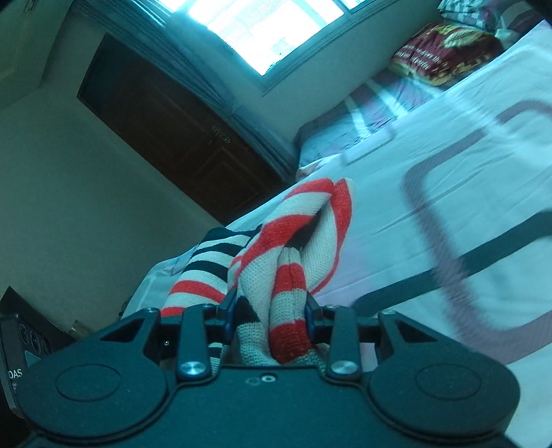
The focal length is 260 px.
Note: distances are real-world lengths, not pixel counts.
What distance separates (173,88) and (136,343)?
2149 millimetres

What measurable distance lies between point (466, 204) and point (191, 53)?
1.882 metres

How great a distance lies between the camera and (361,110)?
126.4cm

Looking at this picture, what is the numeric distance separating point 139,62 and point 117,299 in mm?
1855

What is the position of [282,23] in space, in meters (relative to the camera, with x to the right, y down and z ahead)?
(0.083, -1.565, 1.418)

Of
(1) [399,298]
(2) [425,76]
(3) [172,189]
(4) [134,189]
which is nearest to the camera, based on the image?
(1) [399,298]

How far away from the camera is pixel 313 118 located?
5.712 feet

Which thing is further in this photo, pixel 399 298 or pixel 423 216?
pixel 423 216

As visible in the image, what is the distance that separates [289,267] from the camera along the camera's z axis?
122 millimetres

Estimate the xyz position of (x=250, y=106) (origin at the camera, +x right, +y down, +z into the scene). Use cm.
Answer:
(-15.9, -95.5, 173.9)

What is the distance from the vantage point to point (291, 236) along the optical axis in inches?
5.08

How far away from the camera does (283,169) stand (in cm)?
190.9

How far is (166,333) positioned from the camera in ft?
0.278

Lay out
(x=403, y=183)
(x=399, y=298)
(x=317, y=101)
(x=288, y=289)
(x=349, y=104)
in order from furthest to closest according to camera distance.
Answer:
(x=317, y=101), (x=349, y=104), (x=403, y=183), (x=399, y=298), (x=288, y=289)

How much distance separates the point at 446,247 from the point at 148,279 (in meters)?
0.895

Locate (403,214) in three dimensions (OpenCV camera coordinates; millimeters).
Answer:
(150, -22, 263)

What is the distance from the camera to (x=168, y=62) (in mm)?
1413

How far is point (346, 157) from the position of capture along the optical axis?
16.87 inches

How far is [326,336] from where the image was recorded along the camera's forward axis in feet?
0.304

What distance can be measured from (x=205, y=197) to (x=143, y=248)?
2.707 ft

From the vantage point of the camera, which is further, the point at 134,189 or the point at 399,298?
the point at 134,189

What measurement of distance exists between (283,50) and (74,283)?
89.60 inches
